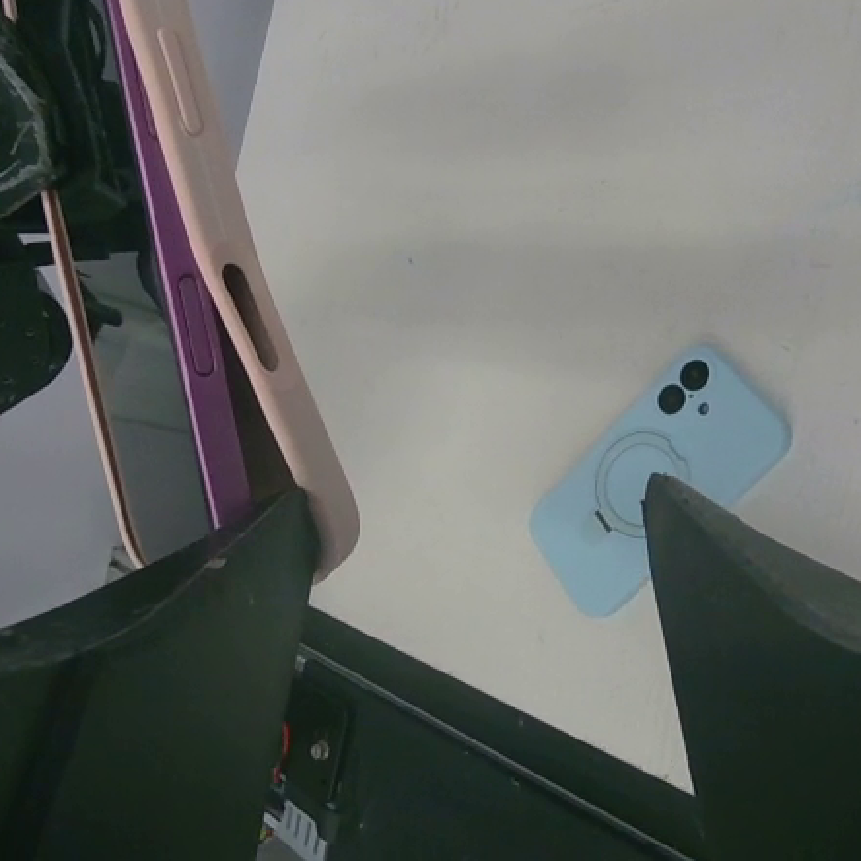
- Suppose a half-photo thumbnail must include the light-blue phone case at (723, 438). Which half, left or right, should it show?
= right
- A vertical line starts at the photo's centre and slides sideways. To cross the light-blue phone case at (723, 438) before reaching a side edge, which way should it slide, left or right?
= right
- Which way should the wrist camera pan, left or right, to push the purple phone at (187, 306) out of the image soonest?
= right
